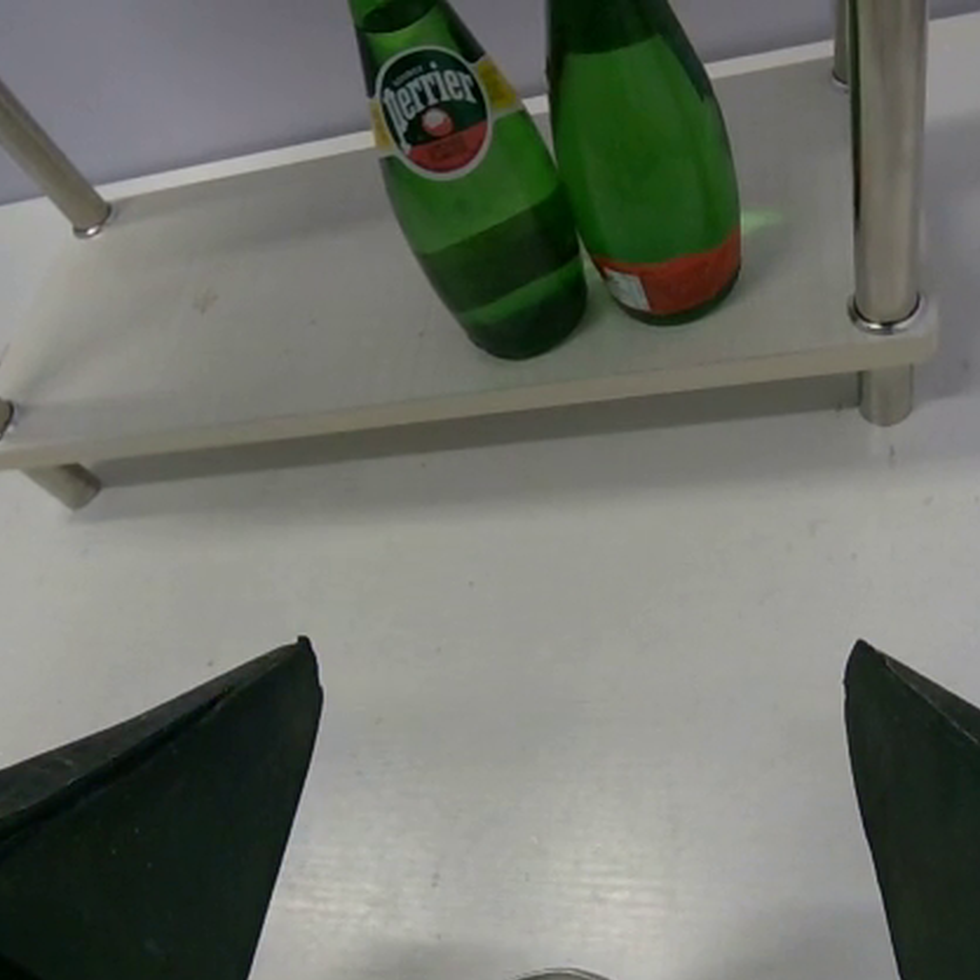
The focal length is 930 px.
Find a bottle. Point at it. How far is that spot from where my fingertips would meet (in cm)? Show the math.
Where the fingertips would meet: at (577, 672), depth ≈ 14.9 cm
Bottle: at (467, 169), depth ≈ 33.2 cm
Forward = object depth - fingertip depth = 33.2 - 14.9 = 18.3 cm
Right of the fingertips ≈ -4.6 cm
Down from the fingertips ≈ -15.9 cm
Straight-line distance = sqrt(forward^2 + right^2 + down^2) = sqrt(18.3^2 + (-4.6)^2 + (-15.9)^2) = 24.7 cm
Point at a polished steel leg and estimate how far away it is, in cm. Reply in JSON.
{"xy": [78, 205], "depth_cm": 55.1}
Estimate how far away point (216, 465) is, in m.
0.527
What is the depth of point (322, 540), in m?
0.479
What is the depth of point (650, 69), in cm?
31.7
